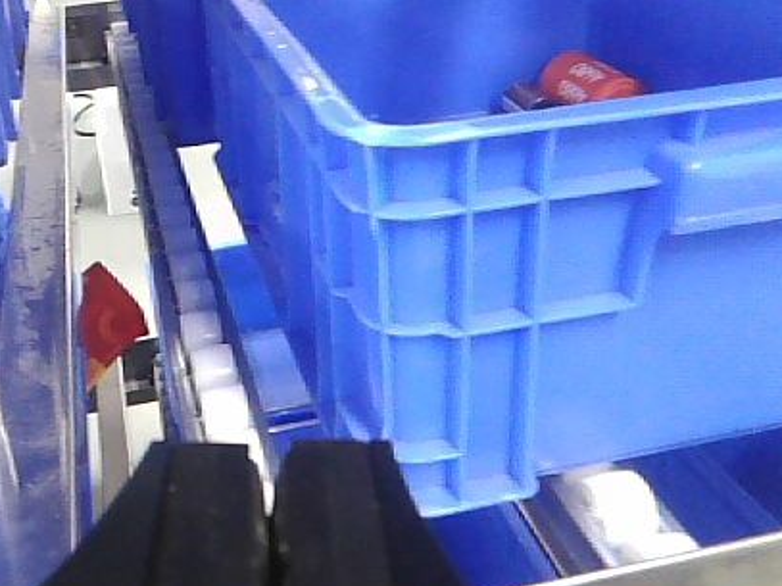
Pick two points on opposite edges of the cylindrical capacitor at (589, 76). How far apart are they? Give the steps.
Actual size: about 6.7 cm
Edges: (540, 76), (629, 76)
Apparent size = 629 - 540 = 89 px
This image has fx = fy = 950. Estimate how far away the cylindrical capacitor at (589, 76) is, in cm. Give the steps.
Depth = focal length * actual size / apparent size = 950 * 6.7 / 89 = 71.5 cm
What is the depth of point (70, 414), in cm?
41.3
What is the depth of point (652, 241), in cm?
33.3
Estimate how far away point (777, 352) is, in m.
0.378
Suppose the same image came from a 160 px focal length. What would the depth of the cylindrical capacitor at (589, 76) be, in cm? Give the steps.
Depth = focal length * actual size / apparent size = 160 * 6.7 / 89 = 12.0 cm
